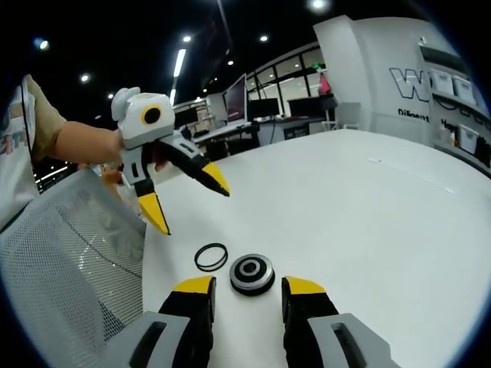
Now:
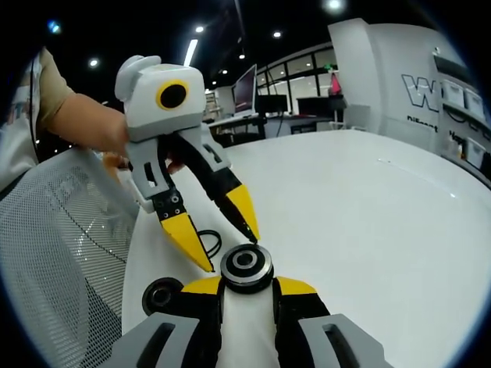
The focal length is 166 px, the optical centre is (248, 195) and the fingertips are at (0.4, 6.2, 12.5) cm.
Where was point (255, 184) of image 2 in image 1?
[253, 193]
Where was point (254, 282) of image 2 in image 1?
[257, 286]
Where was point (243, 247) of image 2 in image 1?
[248, 257]
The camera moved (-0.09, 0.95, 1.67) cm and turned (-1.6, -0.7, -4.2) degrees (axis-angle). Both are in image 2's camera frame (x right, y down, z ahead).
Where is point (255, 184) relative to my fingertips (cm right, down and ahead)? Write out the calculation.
Match in image 1: (253, 193)
Lens distortion: small
Corrected for the turn = (253, 193) rotated by (1.6, 0.7, 4.2) degrees = (255, 189)
Parallax in y = 189 - 184 = 5 px, too small to triangulate
Depth by eye ~ 28.6 cm
Right of the camera = (x - centre x) * depth / focal length = (255 - 248) * 28.6 / 166 = 1.2 cm
Down from the camera = (y - centre y) * depth / focal length = (184 - 195) * 28.6 / 166 = -1.9 cm
From the fingertips = (right, down, depth) - fingertips = (1.2, -1.9, 28.6) - (0.4, 6.2, 12.5) = (0.8, -8.1, 16.1) cm
Between the fingers? no
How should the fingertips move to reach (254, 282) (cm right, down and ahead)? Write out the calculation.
Match in image 1: (257, 286)
Lens distortion: too large to triangulate
Depth by eye ~ 10.7 cm
Right of the camera ~ 0.4 cm
Down from the camera ~ 6.2 cm
From the fingertips = (right, down, depth) - fingertips = (0.4, 6.2, 10.7) - (0.4, 6.2, 12.5) = (0.0, 0.0, -1.8) cm
Between the fingers? yes
